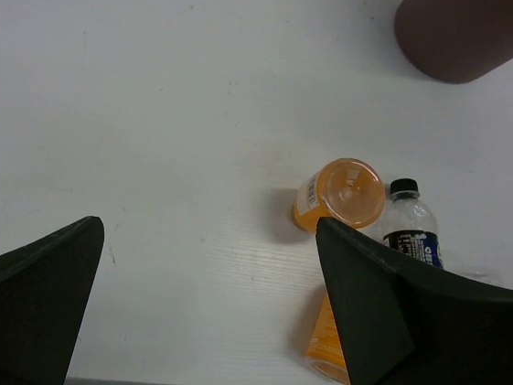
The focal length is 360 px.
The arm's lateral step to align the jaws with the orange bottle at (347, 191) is 11 centimeters to the right.
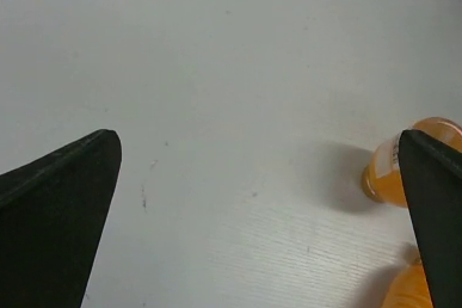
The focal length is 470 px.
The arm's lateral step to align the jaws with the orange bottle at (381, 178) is 9 centimeters to the right.
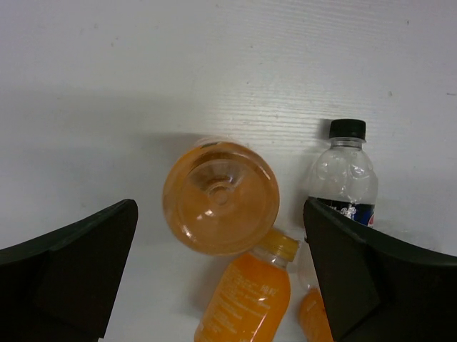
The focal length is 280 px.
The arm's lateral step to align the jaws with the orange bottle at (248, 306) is 2 centimeters to the right.
